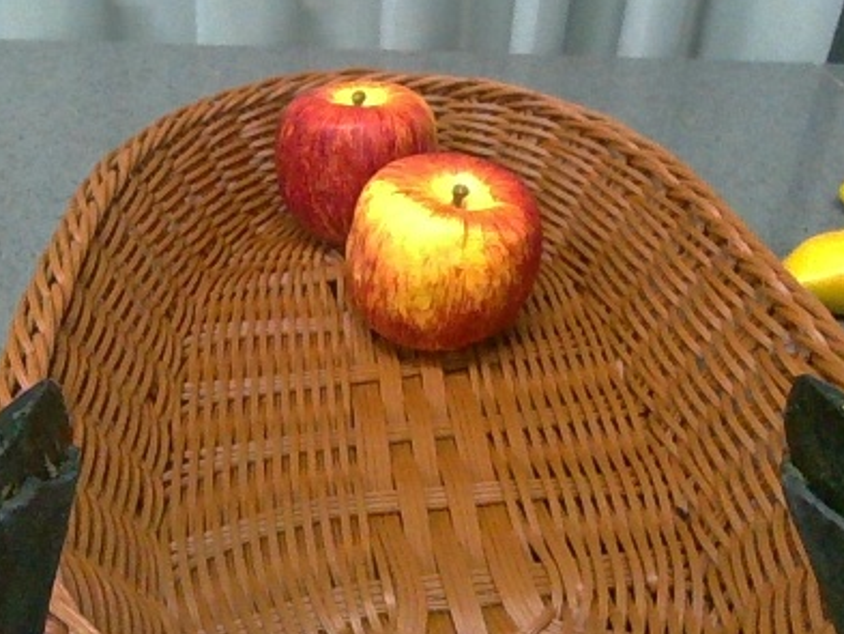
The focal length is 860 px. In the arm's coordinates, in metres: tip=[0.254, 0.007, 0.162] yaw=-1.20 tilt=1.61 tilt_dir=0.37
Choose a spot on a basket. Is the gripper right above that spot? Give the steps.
Basket: at (533, 519)
Spot straight below the gripper: below the picture
Gap right in the picture: about 0.054 m
Gap up in the picture: about 0.102 m
Picture right, in the arm's axes = (cos(yaw), sin(yaw)) = (cos(-1.20), sin(-1.20)) = (0.362, -0.932)
Picture up, in the arm's axes = (-sin(yaw), cos(yaw)) = (0.932, 0.362)
Move = gap right * picture right + gap up * picture up = 0.054 * (0.362, -0.932) + 0.102 * (0.932, 0.362) = (0.115, -0.013) m
New position = tip + move = (0.254, 0.007) + (0.115, -0.013) = (0.369, -0.006) m
Distance to move = sqrt(0.115^2 + (-0.013)^2) = 0.116 m
Lined up (within 0.02 m)? 0.116 >= 0.02, so no
